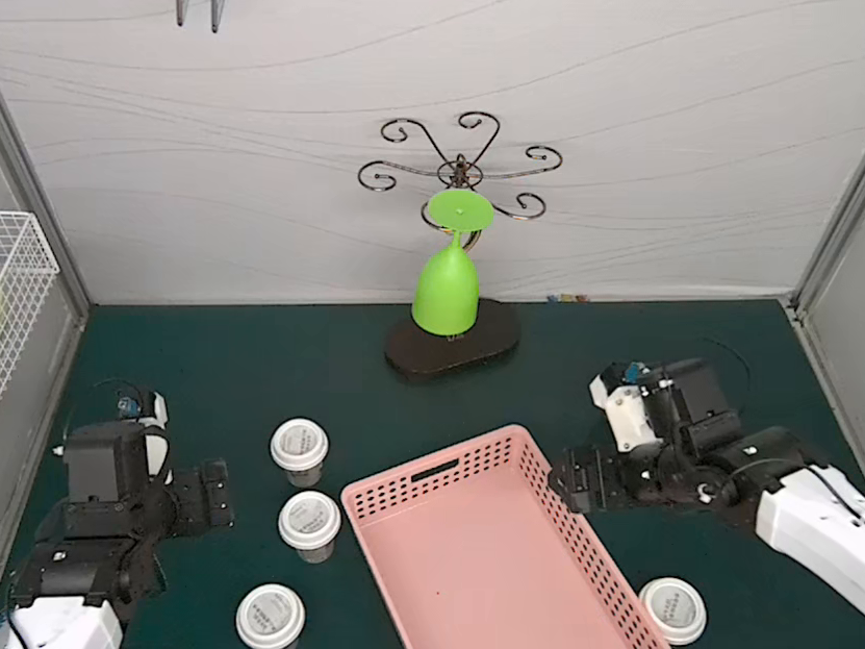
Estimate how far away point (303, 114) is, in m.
1.012
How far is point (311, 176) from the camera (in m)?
1.087
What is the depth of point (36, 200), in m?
1.085
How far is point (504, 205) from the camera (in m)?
0.880
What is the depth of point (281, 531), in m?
0.901
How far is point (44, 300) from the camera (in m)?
0.799
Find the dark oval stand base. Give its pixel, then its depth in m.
(411, 351), 1.170 m
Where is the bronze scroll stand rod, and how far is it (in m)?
(468, 179), 0.940 m
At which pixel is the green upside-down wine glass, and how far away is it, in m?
(446, 288), 0.924 m
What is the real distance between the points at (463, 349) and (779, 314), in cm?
52.8
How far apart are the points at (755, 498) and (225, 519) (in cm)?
48.0
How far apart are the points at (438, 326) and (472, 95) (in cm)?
30.8
